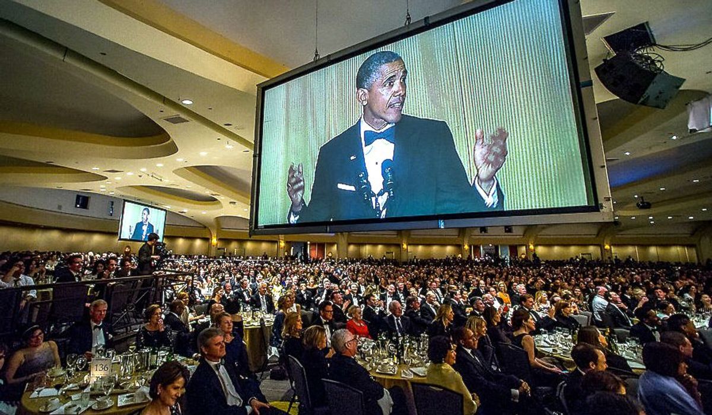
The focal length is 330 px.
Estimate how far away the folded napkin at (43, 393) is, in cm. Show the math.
Endpoints: (31, 394), (59, 392)
Real size ≈ 26.1 cm
Size in the image = √((59 − 31)² + (394 − 392)²) = 28 px
Depth = focal length × real size ÷ size in the image = 330 × 26.1 ÷ 28 = 307.6 cm
